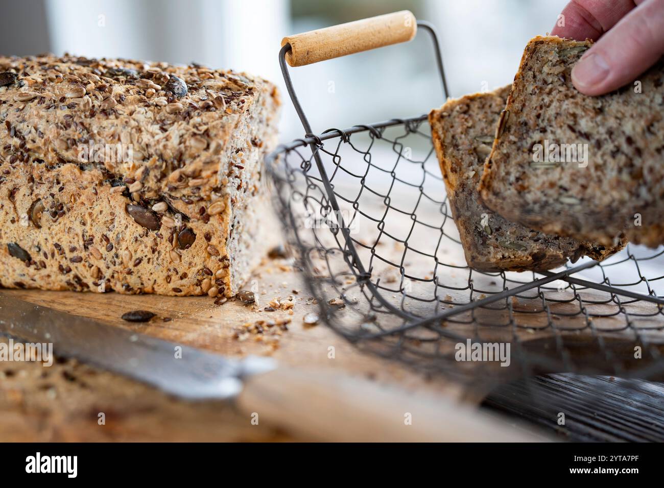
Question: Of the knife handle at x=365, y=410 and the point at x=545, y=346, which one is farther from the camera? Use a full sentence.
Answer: Of the point at x=545, y=346 and the knife handle at x=365, y=410, the one sitting further away is the point at x=545, y=346.

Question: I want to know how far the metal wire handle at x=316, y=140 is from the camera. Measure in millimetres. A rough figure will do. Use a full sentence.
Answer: Measured from the camera, the metal wire handle at x=316, y=140 is 375 mm away.

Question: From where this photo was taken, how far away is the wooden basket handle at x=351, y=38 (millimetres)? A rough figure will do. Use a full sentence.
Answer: Measured from the camera, the wooden basket handle at x=351, y=38 is 394 mm away.

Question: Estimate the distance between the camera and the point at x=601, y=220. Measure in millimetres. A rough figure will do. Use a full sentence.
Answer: The point at x=601, y=220 lies at roughly 322 mm from the camera.

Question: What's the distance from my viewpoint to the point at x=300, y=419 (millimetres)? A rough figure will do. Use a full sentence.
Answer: The point at x=300, y=419 appears at a camera distance of 294 mm.

